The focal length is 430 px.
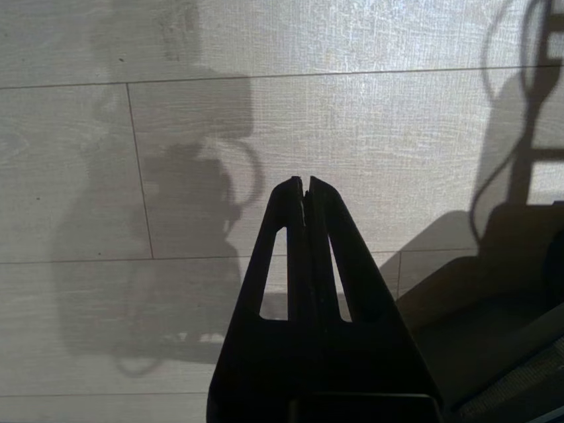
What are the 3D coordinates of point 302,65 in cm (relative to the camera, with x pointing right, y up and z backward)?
(2.1, 14.2, -42.0)

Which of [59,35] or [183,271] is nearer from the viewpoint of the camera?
[59,35]

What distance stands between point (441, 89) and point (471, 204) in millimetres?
131

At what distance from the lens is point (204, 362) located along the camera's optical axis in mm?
544

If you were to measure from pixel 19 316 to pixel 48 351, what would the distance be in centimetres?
5.9

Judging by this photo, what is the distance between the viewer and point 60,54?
1.349 feet

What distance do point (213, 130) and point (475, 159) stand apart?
27.5cm

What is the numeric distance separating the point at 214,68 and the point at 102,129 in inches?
5.21

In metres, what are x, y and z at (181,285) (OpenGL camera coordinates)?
(-0.118, -0.087, -0.504)

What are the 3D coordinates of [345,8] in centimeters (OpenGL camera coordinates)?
(5.9, 19.0, -40.2)

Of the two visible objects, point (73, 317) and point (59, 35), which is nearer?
point (59, 35)

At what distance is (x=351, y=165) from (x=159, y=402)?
1.308 feet

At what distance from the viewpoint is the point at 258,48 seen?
16.25 inches

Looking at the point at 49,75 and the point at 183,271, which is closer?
the point at 49,75

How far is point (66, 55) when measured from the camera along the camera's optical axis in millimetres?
411

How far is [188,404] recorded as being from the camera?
56.8 centimetres

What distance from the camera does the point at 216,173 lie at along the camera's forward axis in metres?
0.457

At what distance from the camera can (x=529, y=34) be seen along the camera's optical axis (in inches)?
16.26

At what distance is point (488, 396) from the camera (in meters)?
0.315

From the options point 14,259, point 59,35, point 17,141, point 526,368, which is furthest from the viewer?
point 14,259

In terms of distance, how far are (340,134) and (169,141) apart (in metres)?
0.177

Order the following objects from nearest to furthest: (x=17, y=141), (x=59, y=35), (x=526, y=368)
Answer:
(x=526, y=368) → (x=59, y=35) → (x=17, y=141)

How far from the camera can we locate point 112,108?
0.430m
